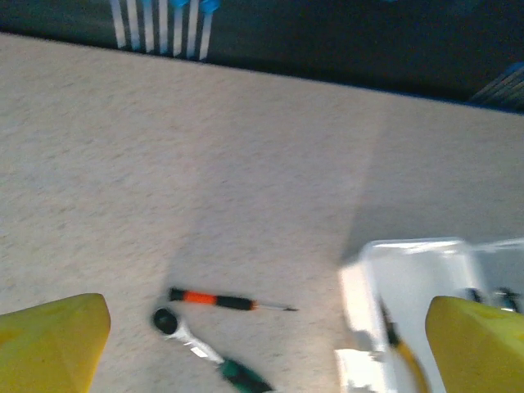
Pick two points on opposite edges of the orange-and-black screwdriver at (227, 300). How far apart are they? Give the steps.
Physical size ≈ 14.7 cm
Edge pixels: (169, 293), (297, 310)
Apparent size = √((297 - 169)² + (310 - 293)²) = 129 px
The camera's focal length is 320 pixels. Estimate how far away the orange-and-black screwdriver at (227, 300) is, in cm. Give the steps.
Distance from the camera = focal length × physical size / apparent size = 320 × 14.7 / 129 = 36.5 cm
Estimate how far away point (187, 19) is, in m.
0.404
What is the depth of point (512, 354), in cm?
6.3
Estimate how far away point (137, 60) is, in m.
0.432
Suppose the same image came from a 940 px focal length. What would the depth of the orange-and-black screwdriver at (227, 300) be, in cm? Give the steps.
Distance from the camera = focal length × physical size / apparent size = 940 × 14.7 / 129 = 107.1 cm
